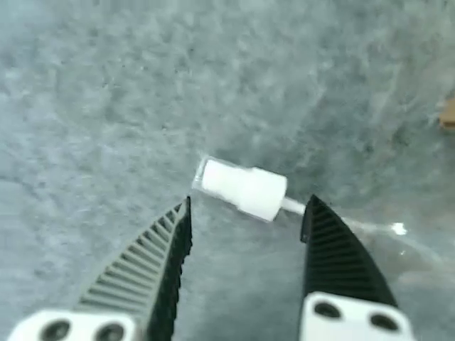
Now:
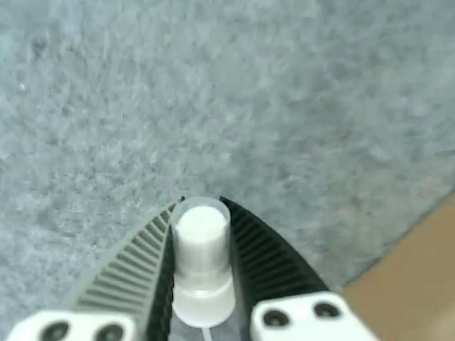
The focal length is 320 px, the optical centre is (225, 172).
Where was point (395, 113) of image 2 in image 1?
out of view
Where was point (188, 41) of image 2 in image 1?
out of view
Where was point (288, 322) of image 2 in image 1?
on the gripper
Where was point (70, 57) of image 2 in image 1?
out of view
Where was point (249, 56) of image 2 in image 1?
out of view
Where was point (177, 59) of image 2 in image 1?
out of view
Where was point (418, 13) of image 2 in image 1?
out of view
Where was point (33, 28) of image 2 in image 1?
out of view
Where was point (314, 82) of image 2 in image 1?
out of view
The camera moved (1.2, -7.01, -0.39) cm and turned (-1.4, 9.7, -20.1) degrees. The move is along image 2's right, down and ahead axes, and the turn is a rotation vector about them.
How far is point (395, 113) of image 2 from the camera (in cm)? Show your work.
Match in image 1: out of view, so can't triangulate
Depth by eye ≈ 14.6 cm
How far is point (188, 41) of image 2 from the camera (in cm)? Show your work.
Match in image 1: out of view, so can't triangulate
Depth by eye ≈ 12.9 cm
